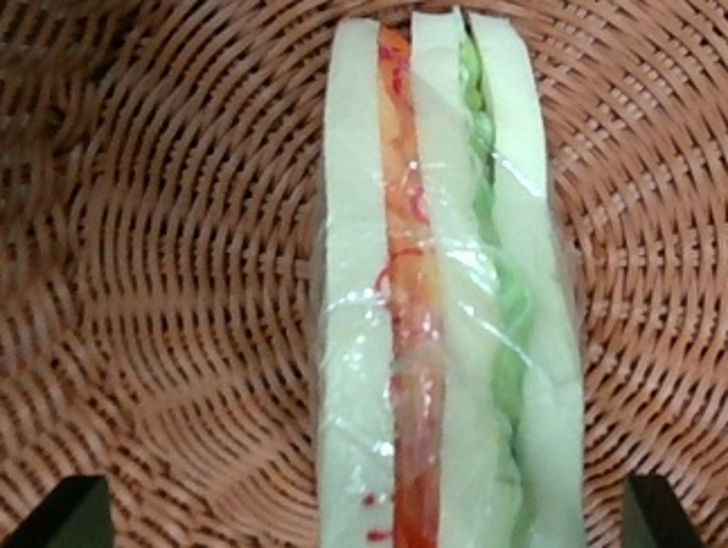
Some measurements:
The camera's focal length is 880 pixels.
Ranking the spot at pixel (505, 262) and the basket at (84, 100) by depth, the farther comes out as the basket at (84, 100).
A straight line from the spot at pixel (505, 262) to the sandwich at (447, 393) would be 3 cm long.
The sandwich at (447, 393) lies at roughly 16 cm from the camera.
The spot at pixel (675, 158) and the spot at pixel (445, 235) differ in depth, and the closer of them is the spot at pixel (445, 235).
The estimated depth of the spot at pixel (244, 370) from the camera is 26 cm.
